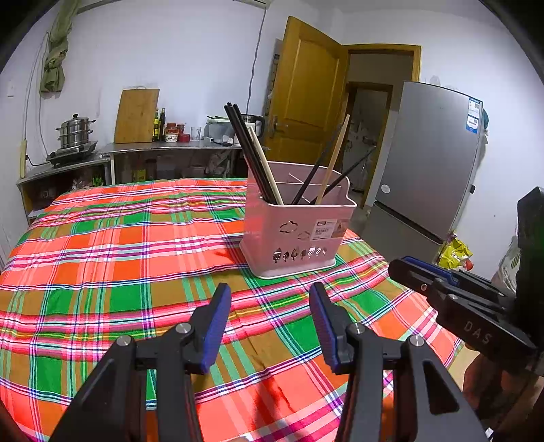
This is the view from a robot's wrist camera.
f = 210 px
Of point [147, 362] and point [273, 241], point [147, 362] is higher.
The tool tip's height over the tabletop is 9.9 centimeters.
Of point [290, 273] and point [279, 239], point [279, 239] is higher.
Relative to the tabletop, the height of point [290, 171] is 12.6 centimeters.
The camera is 19.3 centimeters above the tabletop.
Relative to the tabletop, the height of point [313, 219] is 8.7 centimeters.
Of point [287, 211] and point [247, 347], point [247, 347] is lower.
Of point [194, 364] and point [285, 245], point [285, 245] is lower.
